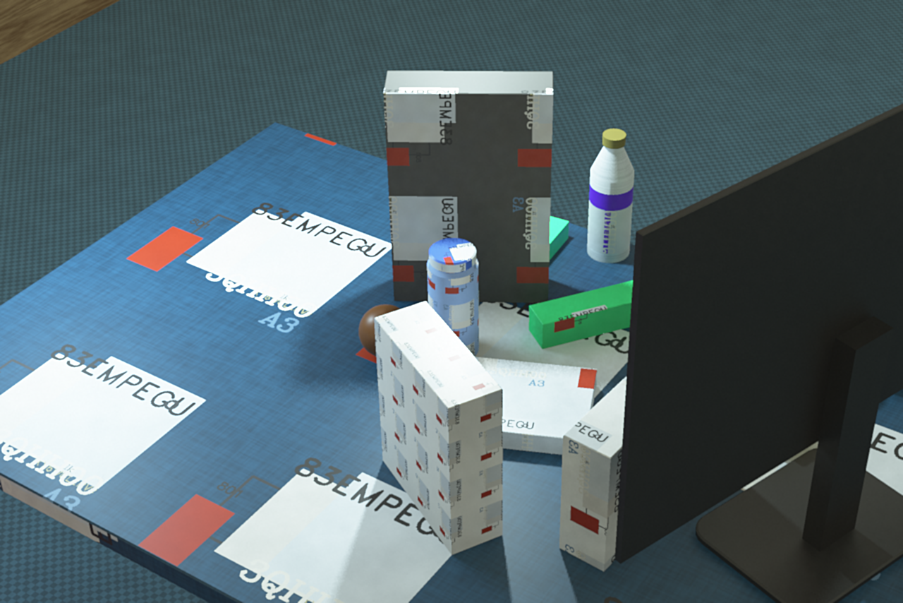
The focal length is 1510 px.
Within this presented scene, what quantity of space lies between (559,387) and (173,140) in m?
2.18

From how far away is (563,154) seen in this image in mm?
3662

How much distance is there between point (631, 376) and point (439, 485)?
376 millimetres

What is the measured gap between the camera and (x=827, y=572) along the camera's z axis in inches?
61.76

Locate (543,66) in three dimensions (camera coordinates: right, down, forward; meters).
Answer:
(0.245, -0.627, 4.029)

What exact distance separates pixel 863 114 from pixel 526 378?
2.27 meters

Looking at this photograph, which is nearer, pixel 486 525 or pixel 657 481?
pixel 657 481

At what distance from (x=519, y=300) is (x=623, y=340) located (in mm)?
152

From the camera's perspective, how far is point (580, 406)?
176.3 cm

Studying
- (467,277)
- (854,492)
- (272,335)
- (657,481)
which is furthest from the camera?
(272,335)

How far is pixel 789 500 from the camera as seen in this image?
1.66 metres

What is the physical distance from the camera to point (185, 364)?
188.1cm

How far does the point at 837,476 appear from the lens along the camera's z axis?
153.4 centimetres

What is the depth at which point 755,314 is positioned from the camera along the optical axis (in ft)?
4.40

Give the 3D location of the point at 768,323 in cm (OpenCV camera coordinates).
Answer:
(28.5, 2.0, 136.2)

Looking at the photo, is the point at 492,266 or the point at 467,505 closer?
the point at 467,505

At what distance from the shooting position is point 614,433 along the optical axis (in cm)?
152.2

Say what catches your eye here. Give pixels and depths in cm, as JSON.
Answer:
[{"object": "jar", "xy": [456, 288], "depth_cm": 179.7}, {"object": "bottle", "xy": [610, 200], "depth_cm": 198.2}]
